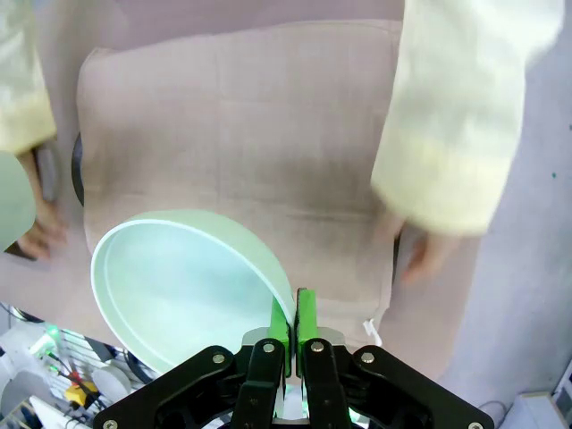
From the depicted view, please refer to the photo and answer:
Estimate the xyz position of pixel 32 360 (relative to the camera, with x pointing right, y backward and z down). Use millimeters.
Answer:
(-711, -644, 390)

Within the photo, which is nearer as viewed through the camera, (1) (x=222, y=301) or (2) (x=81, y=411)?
(1) (x=222, y=301)

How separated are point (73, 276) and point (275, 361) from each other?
507 mm

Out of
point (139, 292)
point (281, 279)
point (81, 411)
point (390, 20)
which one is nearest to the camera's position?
point (281, 279)

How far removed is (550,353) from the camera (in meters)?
1.262

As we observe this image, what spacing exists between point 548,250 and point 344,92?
4.735 ft

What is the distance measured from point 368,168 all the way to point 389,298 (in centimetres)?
15.1

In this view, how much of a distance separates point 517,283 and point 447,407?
1.546m

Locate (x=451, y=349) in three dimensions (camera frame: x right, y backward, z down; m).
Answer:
(0.223, -0.377, 0.175)

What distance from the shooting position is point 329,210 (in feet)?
1.147

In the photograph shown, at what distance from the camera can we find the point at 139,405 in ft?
0.255

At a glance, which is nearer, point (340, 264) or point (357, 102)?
point (357, 102)

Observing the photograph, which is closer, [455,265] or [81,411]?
[455,265]

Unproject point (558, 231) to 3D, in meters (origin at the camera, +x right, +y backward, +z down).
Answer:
(1.242, -1.117, 0.051)

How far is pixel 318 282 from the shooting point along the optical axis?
362 millimetres

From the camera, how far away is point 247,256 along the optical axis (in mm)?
113

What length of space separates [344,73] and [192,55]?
0.550ft

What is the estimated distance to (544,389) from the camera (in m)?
1.319

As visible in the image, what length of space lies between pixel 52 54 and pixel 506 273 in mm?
1669

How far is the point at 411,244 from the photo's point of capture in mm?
350

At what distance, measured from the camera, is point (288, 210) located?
14.02 inches

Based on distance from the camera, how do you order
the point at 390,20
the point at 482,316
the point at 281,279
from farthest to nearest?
the point at 482,316
the point at 390,20
the point at 281,279

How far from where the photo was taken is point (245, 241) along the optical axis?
120 mm
